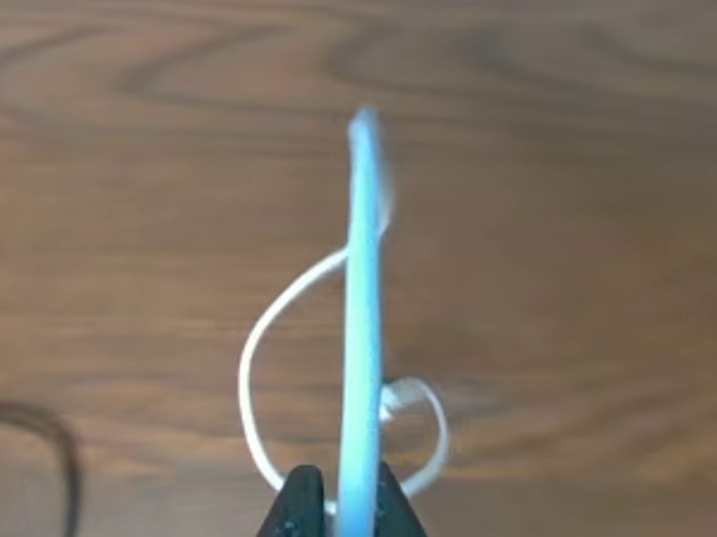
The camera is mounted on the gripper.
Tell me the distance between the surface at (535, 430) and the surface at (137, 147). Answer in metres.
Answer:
0.30
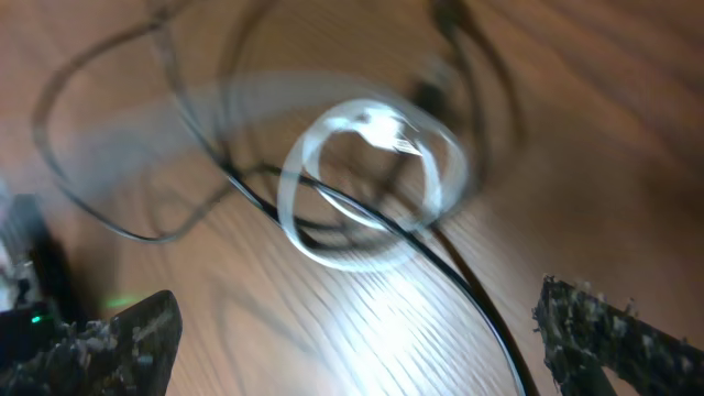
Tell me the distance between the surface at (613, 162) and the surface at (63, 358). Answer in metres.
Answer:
0.18
